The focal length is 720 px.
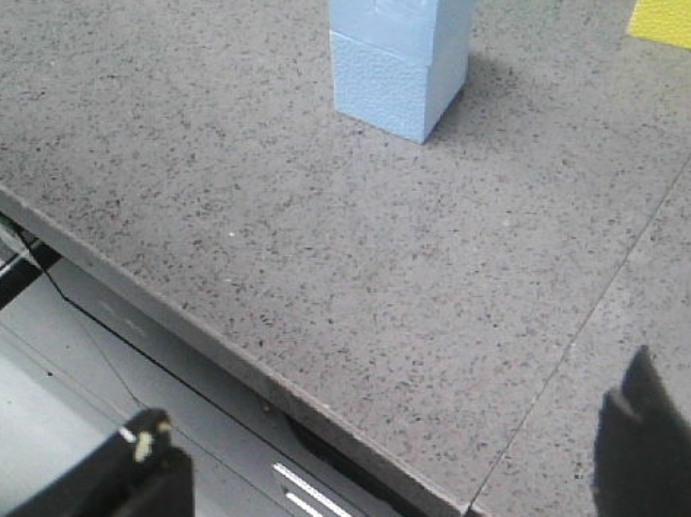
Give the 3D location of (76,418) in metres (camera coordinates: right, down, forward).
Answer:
(-0.436, 0.261, 1.193)

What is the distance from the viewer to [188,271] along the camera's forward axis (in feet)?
1.221

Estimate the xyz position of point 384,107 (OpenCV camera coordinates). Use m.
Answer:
(0.022, -0.087, 0.410)

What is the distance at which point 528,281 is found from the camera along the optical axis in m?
0.363

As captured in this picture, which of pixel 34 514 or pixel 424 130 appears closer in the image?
pixel 34 514

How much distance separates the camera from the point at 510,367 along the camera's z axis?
33.7 centimetres

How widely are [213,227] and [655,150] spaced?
0.835 ft

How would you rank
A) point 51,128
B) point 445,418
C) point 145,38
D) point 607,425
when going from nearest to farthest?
point 607,425 < point 445,418 < point 51,128 < point 145,38

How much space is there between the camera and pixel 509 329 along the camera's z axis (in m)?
0.348

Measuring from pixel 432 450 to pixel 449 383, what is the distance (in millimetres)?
33

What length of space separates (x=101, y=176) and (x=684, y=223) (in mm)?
321

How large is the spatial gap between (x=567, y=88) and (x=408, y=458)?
0.255 m

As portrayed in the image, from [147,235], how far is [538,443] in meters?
0.224

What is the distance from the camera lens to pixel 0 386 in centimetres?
122.6

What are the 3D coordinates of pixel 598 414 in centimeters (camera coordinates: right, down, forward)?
(11.5, 7.1, 32.3)

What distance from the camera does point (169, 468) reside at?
0.107 meters

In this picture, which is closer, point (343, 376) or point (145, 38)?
point (343, 376)

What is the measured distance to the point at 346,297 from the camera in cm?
36.1

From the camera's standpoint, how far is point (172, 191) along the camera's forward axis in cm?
40.3

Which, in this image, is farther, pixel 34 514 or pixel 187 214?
pixel 187 214

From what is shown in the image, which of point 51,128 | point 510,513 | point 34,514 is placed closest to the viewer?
point 34,514

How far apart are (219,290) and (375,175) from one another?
0.110m

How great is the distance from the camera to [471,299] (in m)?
0.358
